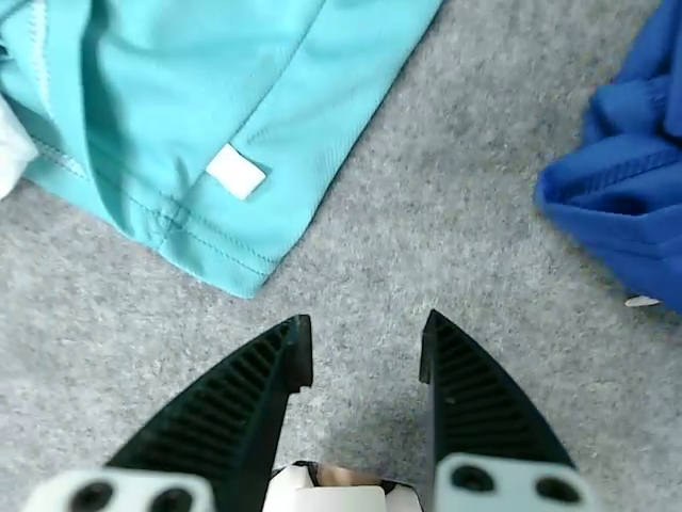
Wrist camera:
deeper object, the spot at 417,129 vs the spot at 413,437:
spot at 413,437
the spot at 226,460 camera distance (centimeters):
8
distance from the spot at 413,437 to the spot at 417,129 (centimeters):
14
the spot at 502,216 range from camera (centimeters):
19
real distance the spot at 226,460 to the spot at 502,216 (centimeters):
15
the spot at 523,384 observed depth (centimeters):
22
